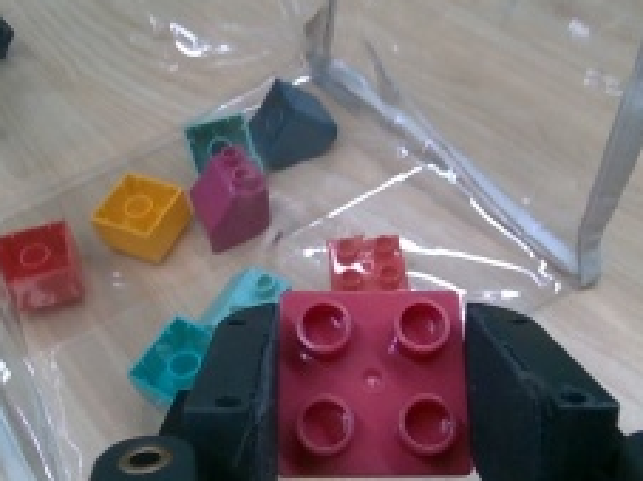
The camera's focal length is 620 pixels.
If I nudge the orange block located at [143, 216] away from the pink brick located at [372, 372], which way does it travel in the photo, left or right? Left.
Which side should I shove the orange block located at [143, 216] from, right or left, so it slides out of the frame across the closer side edge? Right.
Which has less clearance from the photo's top edge, the orange block located at [143, 216] or the pink brick located at [372, 372]? The orange block.
Were both items moved onto the same ray from the camera without changing their distances, which would be the occluder, the orange block located at [143, 216] or the pink brick located at [372, 372]? The pink brick.
Going from the bottom of the image toward the top, which do you get to later: the orange block located at [143, 216] or the pink brick located at [372, 372]? The orange block.
